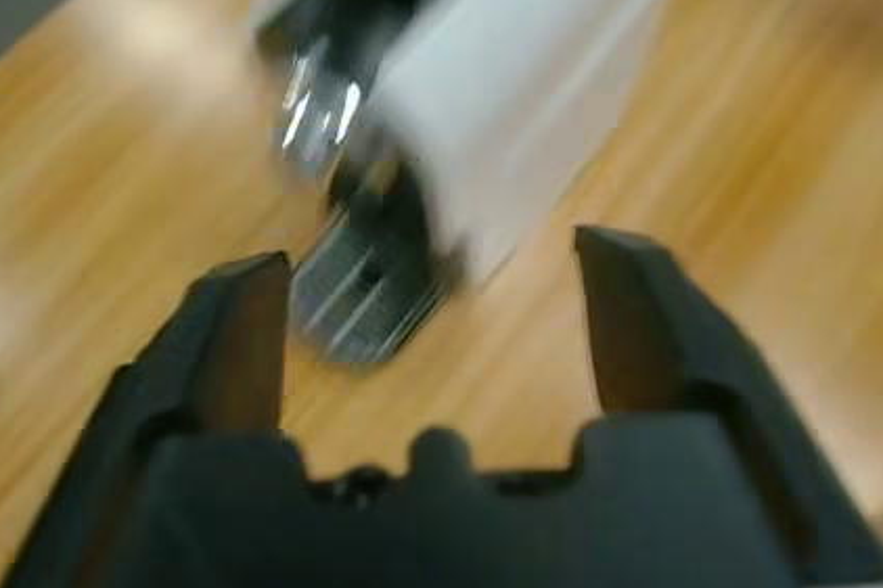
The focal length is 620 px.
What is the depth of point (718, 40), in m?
0.460
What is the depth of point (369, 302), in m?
0.379
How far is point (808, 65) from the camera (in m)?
0.448
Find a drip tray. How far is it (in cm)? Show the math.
Location: (367, 283)
Opposite edges: (314, 247), (410, 332)
Span in pixels = sqrt((410 - 314)^2 + (332 - 247)^2) = 128 px
Physical span: about 8.3 cm
Distance = focal length * physical span / span in pixels = 620 * 8.3 / 128 = 40.2 cm
